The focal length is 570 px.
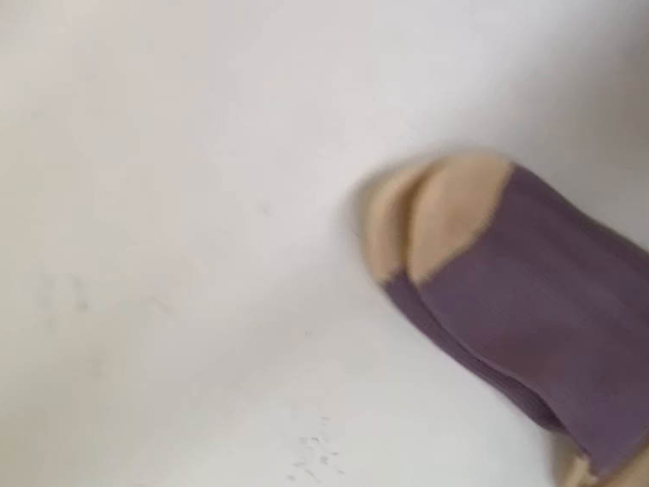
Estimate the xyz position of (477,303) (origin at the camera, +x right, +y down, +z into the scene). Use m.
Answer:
(0.072, 0.028, 0.304)

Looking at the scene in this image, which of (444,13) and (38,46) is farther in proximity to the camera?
(38,46)

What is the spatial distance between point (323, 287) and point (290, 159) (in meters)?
0.076

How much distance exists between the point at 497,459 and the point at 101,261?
0.241 m

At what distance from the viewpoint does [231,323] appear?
1.052 ft

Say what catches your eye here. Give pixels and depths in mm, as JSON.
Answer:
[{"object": "socks", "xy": [634, 358], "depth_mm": 289}]

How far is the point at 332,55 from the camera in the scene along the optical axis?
363 mm

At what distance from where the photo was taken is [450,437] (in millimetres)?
294

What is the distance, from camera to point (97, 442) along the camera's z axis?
0.308 m

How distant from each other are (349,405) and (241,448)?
61 millimetres

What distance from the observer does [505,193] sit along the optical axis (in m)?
0.318

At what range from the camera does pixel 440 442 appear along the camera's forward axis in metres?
0.294

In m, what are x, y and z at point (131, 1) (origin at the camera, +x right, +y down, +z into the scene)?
(-0.141, -0.163, 0.398)

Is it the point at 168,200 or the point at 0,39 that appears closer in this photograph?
the point at 168,200

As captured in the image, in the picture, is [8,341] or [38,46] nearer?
[8,341]

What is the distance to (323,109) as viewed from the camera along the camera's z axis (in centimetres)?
35.3

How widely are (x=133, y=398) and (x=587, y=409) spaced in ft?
0.742

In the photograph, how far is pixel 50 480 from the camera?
304 mm
